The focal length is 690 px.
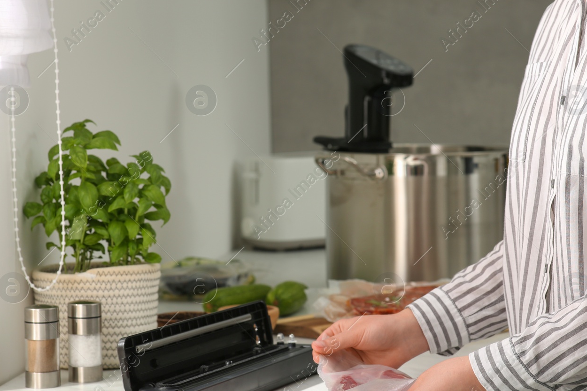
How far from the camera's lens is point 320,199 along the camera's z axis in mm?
2217

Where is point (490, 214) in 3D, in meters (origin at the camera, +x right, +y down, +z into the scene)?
(0.37, 0.03, 1.27)

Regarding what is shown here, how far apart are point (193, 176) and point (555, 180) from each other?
4.10ft

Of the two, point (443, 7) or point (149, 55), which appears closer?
point (149, 55)

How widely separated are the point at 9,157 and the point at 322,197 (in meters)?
1.41

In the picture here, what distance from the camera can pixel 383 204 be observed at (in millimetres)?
1278

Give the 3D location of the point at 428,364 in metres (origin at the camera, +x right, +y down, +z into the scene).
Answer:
(0.19, 0.24, 0.97)

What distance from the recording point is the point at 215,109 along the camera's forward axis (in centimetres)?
202

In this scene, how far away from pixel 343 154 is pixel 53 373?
26.4 inches

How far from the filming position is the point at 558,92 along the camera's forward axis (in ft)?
2.20

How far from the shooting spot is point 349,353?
2.52ft

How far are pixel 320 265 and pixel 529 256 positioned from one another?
1.20 meters

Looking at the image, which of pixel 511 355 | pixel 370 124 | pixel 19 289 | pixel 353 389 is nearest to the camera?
pixel 511 355

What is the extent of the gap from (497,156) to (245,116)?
130 cm

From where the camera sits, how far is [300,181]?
7.21 ft

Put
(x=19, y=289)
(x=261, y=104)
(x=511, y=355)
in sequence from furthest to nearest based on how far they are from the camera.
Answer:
(x=261, y=104) > (x=19, y=289) > (x=511, y=355)

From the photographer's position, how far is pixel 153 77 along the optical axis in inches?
57.7

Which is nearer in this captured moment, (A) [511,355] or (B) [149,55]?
(A) [511,355]

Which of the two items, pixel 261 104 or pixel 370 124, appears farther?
pixel 261 104

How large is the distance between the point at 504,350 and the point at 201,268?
0.84m

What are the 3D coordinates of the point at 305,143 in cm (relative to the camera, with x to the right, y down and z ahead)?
(5, -22, 285)

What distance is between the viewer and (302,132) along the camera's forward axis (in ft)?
9.36

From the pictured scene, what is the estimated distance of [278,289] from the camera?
1.21m
